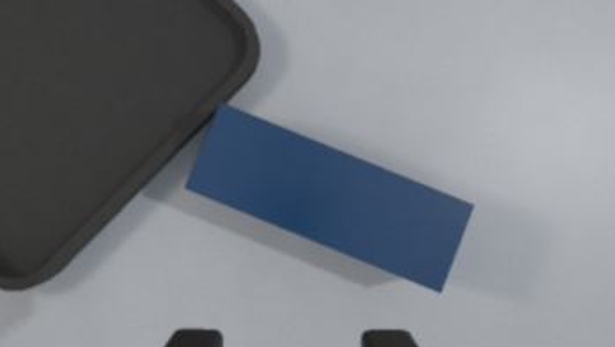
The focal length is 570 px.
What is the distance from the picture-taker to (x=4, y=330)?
368mm

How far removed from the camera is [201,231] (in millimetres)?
372

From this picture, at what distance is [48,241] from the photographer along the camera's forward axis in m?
0.366

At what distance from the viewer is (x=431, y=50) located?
37.5cm

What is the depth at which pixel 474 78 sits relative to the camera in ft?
1.235

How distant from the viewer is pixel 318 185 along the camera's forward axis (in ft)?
1.037

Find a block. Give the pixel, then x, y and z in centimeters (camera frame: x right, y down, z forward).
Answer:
(330,197), at (1.3, 1.1, 31.6)

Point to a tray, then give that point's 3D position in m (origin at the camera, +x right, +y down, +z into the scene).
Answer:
[18, 53], at (-0.190, -0.081, 0.364)

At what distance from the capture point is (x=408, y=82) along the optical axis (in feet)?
1.231
